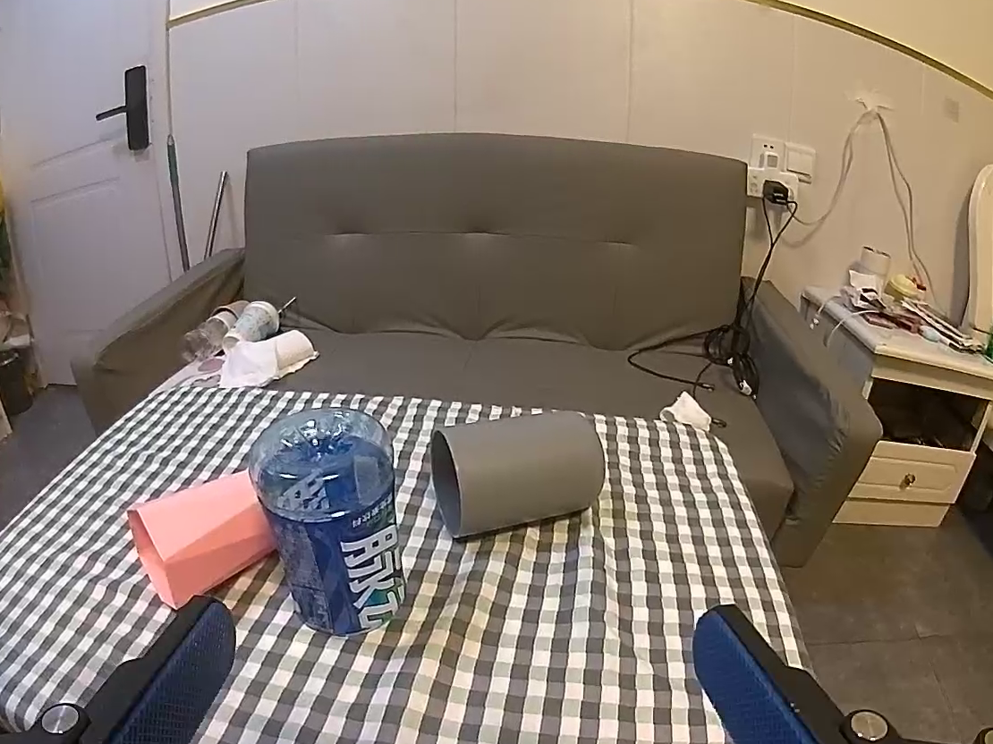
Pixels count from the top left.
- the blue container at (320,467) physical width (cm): 5.9
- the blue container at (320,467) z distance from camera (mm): 245
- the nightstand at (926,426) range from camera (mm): 1019
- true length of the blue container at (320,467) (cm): 12.1
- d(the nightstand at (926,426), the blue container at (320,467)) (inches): 56.5
